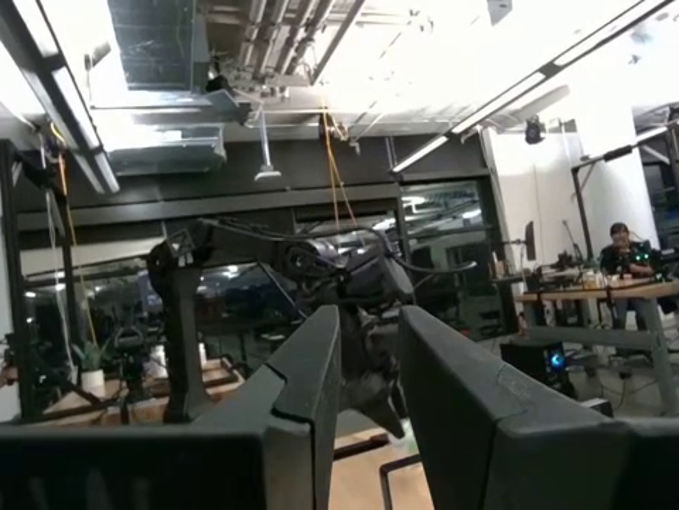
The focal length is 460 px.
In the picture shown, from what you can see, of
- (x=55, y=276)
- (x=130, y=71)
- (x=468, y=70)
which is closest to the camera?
(x=130, y=71)

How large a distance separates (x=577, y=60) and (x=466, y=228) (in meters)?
2.028

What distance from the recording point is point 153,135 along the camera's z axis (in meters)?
3.991

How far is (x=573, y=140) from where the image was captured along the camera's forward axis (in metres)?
4.942

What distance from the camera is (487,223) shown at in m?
5.241

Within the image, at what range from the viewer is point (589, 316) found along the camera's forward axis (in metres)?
3.528

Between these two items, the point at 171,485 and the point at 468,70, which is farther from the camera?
the point at 468,70

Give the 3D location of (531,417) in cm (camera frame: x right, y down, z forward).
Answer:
(2.5, 2.1, 6.1)

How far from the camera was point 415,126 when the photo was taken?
5.055 m

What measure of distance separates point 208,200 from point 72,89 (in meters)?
2.182

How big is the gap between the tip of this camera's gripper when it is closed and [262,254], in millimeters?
534

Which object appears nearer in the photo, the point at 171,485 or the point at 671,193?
the point at 171,485

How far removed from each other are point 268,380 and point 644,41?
521.3cm

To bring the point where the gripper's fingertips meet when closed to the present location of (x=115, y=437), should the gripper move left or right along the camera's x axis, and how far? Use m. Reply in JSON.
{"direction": "left", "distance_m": 0.027}

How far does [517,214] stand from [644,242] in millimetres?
1673

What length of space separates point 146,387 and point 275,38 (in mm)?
2728

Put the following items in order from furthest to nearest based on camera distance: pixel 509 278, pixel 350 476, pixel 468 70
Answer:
pixel 509 278 → pixel 468 70 → pixel 350 476

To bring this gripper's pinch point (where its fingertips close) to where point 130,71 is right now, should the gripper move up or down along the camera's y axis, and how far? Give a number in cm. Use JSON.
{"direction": "up", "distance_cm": 112.6}

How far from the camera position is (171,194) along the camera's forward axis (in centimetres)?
456.2

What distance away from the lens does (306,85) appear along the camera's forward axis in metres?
4.003

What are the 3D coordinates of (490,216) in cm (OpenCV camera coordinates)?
(169.9, -44.1, 522.1)

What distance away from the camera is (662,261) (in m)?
3.210

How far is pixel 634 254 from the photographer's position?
10.967 feet

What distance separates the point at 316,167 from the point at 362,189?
22.13 inches

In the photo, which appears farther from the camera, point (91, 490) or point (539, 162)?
point (539, 162)

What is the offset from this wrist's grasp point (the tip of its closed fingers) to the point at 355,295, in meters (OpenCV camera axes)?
(0.010, 0.032, 0.467)

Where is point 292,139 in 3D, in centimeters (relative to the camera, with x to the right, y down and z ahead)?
(-51.5, -125.2, 499.9)
